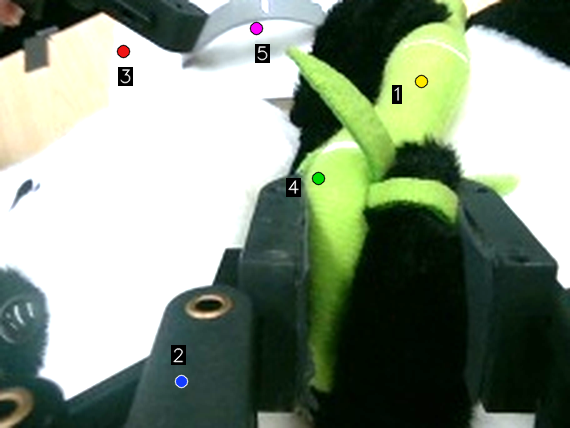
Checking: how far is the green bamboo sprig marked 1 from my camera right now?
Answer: 9.8 cm
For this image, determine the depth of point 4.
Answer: 9.2 cm
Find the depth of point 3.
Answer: 45.3 cm
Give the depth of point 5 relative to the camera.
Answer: 43.3 cm
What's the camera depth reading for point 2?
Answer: 5.5 cm
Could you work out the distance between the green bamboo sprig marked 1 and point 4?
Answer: 2.8 cm
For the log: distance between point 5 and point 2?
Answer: 41.3 cm
